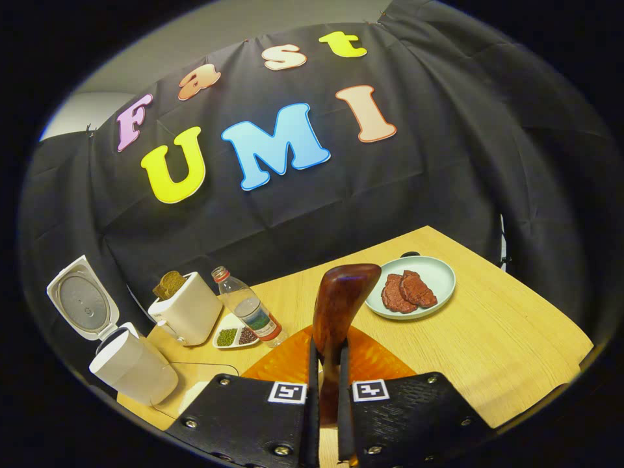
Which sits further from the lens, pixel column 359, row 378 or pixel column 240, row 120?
pixel column 240, row 120
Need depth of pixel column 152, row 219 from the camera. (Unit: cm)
73.2 cm
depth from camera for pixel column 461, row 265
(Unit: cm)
37.3 cm
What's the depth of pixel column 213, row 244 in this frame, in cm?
76.4 cm
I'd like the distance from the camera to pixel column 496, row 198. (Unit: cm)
49.1 cm
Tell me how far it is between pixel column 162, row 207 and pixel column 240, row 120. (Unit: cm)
51.0 cm
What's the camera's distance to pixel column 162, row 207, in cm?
72.1 cm
